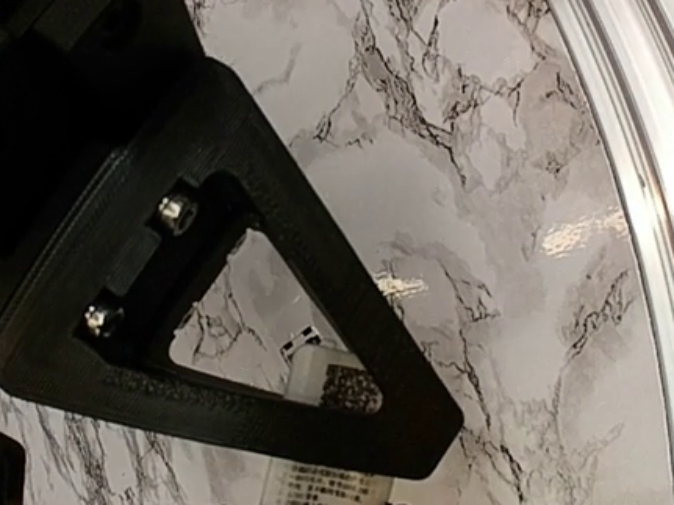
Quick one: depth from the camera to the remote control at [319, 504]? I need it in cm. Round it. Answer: ~9 cm
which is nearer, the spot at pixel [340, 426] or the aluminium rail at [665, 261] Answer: the spot at pixel [340, 426]
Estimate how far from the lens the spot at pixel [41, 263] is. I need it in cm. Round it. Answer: ~7 cm
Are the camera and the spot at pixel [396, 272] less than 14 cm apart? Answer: nope
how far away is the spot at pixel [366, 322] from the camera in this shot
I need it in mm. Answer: ~86 mm
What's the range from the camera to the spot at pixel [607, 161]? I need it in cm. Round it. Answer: ~20 cm
